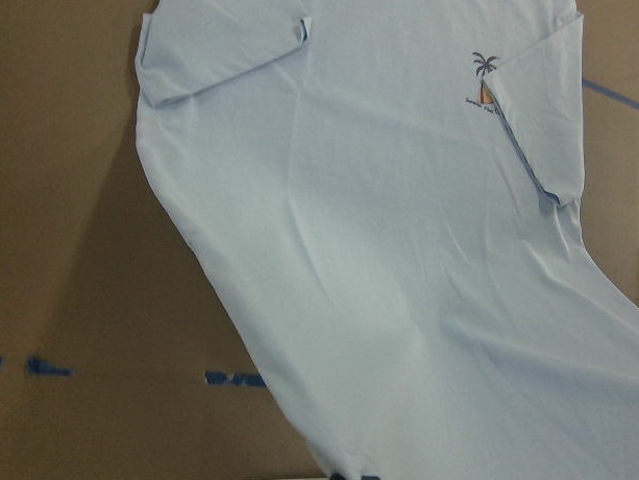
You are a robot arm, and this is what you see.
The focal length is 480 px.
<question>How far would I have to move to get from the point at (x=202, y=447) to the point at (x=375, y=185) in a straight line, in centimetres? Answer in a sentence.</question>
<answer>Between the point at (x=202, y=447) and the point at (x=375, y=185), the distance is 28.5 cm.</answer>
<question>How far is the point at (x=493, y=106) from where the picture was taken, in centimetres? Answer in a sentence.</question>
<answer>The point at (x=493, y=106) lies at roughly 56.0 cm from the camera.</answer>
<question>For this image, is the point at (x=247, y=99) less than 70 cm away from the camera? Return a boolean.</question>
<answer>true</answer>
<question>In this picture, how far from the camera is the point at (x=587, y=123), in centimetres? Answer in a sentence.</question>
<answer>Along the camera's viewing axis, the point at (x=587, y=123) is 62.6 cm out.</answer>
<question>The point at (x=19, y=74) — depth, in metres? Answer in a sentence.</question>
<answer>The estimated depth of the point at (x=19, y=74) from the camera is 0.373 m.</answer>
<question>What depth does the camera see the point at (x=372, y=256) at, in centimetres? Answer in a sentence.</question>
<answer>The depth of the point at (x=372, y=256) is 46.6 cm.</answer>
